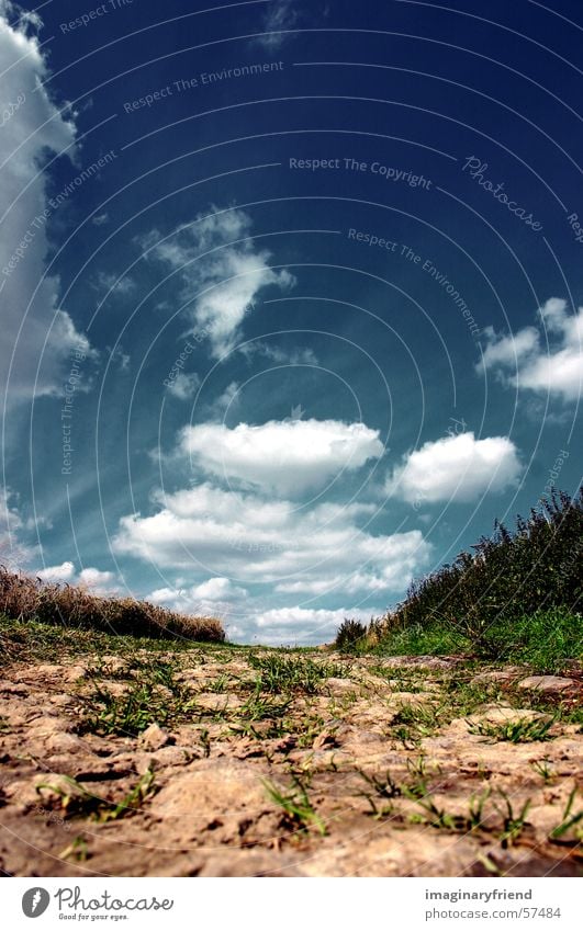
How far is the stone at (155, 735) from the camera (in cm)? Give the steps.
Opposite edges: (164, 729), (144, 748)
Real size ≈ 18.6 cm
Apparent size = √((164 - 144)² + (748 - 729)²) = 28 px
Focal length ≈ 490 px
Distance = focal length · real size / apparent size = 490 · 18.6 / 28 = 325.5 cm
